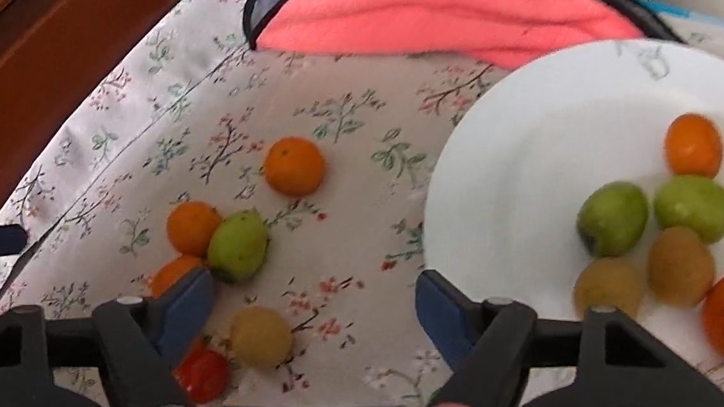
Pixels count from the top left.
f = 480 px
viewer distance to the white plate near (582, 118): 20.7 cm
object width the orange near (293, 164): 3.2 cm
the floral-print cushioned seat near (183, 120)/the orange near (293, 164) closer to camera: the orange
